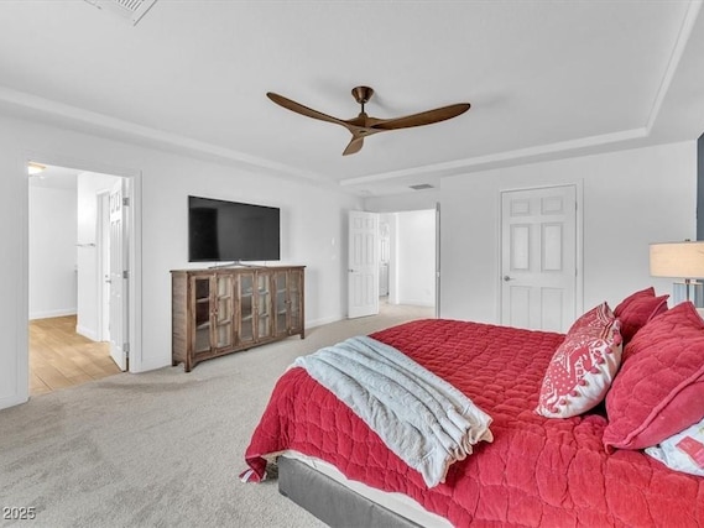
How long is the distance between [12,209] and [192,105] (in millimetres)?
1645

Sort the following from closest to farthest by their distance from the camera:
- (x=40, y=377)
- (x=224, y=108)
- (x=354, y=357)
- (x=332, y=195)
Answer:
(x=354, y=357) → (x=224, y=108) → (x=40, y=377) → (x=332, y=195)

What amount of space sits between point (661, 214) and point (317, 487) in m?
4.06

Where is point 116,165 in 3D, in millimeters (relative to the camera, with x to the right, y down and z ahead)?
(-2238, -946, 3481)

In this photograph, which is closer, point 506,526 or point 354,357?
point 506,526

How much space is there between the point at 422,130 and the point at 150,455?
3273mm

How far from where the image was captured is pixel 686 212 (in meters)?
3.41

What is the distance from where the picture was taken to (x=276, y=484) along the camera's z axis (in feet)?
6.21

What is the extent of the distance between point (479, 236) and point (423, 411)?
146 inches

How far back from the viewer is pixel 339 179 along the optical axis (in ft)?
18.1

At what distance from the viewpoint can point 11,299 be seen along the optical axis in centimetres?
292

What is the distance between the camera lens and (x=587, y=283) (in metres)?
3.91

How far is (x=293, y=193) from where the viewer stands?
5.35 meters

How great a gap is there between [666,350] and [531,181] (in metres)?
3.55

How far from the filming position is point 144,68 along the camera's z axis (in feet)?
7.55

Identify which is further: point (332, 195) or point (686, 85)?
point (332, 195)

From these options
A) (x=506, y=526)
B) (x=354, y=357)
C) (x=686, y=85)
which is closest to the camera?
(x=506, y=526)

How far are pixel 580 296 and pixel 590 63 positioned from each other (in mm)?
2633

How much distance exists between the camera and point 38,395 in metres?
3.07

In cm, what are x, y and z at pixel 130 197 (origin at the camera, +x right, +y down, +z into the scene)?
(-221, -67, 365)

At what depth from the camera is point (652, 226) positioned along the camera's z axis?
3.55 meters

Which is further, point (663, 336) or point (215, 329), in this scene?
point (215, 329)

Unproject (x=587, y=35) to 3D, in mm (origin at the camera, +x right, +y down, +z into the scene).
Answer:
(1252, -1219, 1873)
